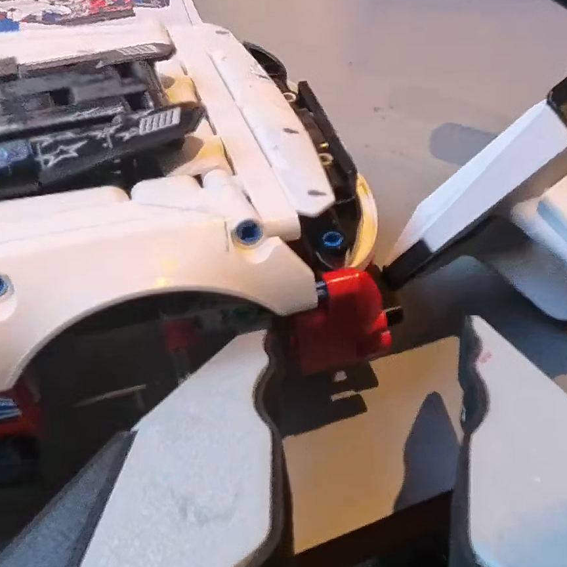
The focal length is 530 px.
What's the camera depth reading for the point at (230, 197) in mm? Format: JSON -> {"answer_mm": 125}
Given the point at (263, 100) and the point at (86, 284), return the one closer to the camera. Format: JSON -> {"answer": "point at (86, 284)"}
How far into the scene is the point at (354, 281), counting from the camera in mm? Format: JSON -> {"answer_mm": 128}
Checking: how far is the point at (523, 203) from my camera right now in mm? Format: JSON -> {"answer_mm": 153}
